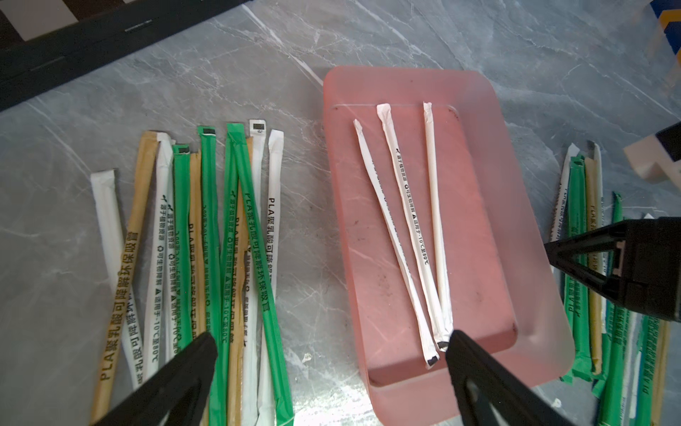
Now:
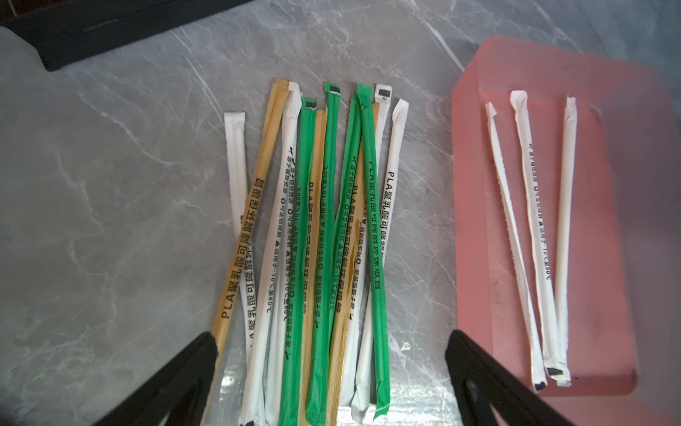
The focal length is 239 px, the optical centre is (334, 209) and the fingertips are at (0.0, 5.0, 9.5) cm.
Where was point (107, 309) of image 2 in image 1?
out of view
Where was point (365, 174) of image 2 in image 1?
[244, 205]
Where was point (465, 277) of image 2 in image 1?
[354, 278]
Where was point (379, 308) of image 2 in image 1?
[271, 329]
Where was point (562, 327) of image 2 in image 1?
[445, 303]
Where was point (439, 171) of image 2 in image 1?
[321, 187]
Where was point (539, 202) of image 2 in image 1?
[411, 197]
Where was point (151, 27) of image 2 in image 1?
[4, 101]
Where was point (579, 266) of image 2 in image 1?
[455, 245]
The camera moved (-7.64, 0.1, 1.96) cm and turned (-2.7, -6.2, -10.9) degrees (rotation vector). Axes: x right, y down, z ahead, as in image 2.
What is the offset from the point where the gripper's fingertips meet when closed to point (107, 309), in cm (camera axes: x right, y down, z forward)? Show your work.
Match in image 1: out of view, so can't triangulate
Depth by eye ≈ 15.6 cm
Right of the camera ≈ -14.9 cm
Down from the camera ≈ 6.2 cm
Offset = (right, down, depth) − fingertips = (-14.9, 6.2, 15.6) − (0.0, 5.0, 9.5) = (-14.9, 1.2, 6.1) cm
If I closed now, would that point be between the fingertips? no
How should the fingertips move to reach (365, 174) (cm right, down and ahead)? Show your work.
Match in image 1: (244, 205)
Lens distortion: small
Corrected for the turn = (244, 205) rotated by (2.7, 6.2, 10.9) degrees = (275, 180)
Parallax in x = 275 − 365 = -90 px
Pixels from centre = 275 − 334 = -59 px
Depth = (focal length × move right − pixels from centre × move ahead) / parallax = (239 × (-7.64) − (-59) × 1.96) / (-90) = (-1825.96 − (-115.64)) / (-90) = -1710.32 / (-90) = 19.0 cm
Right of the camera ≈ 2.5 cm
Down from the camera ≈ -2.6 cm
Offset = (right, down, depth) − fingertips = (2.5, -2.6, 19.0) − (0.0, 5.0, 9.5) = (2.5, -7.6, 9.5) cm
If I closed now, would that point be between the fingertips? no
